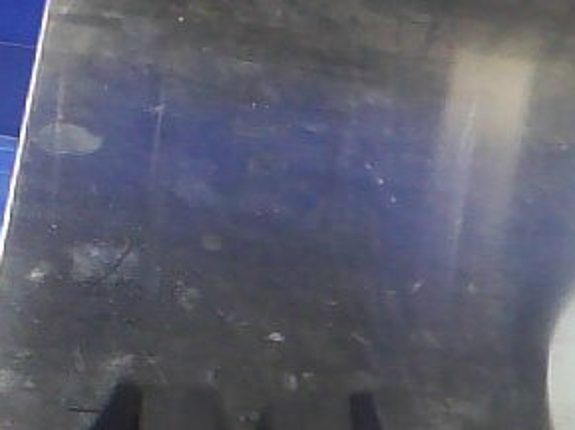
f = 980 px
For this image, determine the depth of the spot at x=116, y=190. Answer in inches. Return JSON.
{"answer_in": 14.2}
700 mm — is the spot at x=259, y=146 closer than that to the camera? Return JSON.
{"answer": true}
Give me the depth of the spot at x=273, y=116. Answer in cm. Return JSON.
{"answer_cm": 40.7}
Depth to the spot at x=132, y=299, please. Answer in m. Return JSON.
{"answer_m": 0.328}
